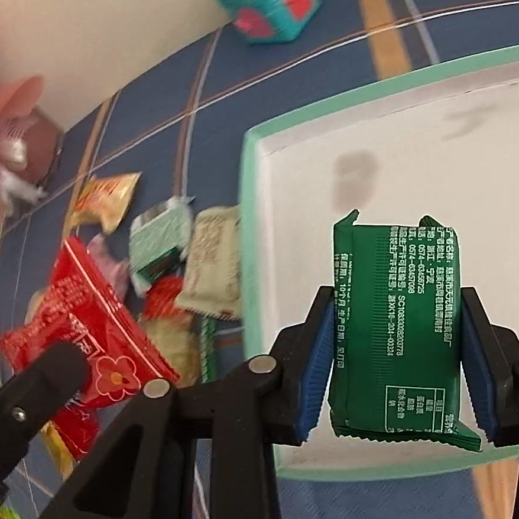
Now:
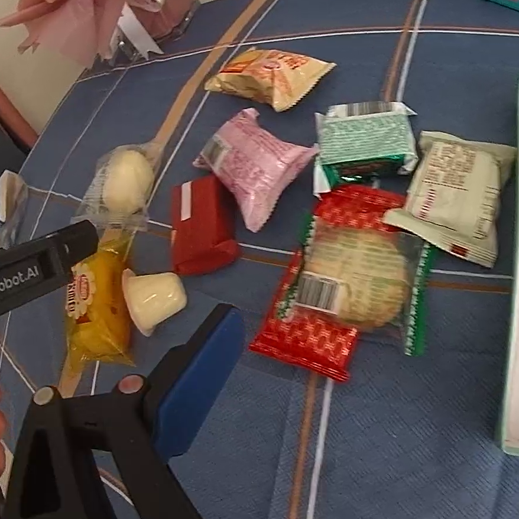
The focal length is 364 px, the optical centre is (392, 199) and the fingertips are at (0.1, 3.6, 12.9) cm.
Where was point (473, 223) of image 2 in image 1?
[224, 290]
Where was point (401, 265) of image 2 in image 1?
[183, 339]
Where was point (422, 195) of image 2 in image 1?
[192, 276]
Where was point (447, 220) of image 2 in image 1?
[209, 293]
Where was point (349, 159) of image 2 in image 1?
[147, 263]
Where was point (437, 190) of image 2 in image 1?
[200, 269]
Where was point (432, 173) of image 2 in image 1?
[196, 255]
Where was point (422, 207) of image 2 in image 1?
[192, 287]
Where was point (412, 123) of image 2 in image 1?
[192, 208]
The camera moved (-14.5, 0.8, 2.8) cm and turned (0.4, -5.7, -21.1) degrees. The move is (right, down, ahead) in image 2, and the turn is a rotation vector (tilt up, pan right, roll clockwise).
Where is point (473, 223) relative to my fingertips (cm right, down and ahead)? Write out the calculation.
In image 1: (224, 290)
Lens distortion: too large to triangulate
Estimated depth ≈ 19.5 cm
Right of the camera = (x − centre x) × depth ÷ focal length = (473 − 392) × 19.5 ÷ 364 = 4.3 cm
Down from the camera = (y − centre y) × depth ÷ focal length = (223 − 199) × 19.5 ÷ 364 = 1.3 cm
From the fingertips = (right, down, depth) − fingertips = (4.3, 1.3, 19.5) − (0.1, 3.6, 12.9) = (4.2, -2.3, 6.6) cm
Would closing now pinch that exact spot? no
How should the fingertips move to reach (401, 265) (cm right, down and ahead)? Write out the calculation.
In image 1: (183, 339)
Lens distortion: too large to triangulate
Estimated depth ≈ 18.0 cm
Right of the camera = (x − centre x) × depth ÷ focal length = (401 − 392) × 18.0 ÷ 364 = 0.4 cm
Down from the camera = (y − centre y) × depth ÷ focal length = (265 − 199) × 18.0 ÷ 364 = 3.3 cm
From the fingertips = (right, down, depth) − fingertips = (0.4, 3.3, 18.0) − (0.1, 3.6, 12.9) = (0.3, -0.3, 5.1) cm
Would closing now pinch that exact spot? no
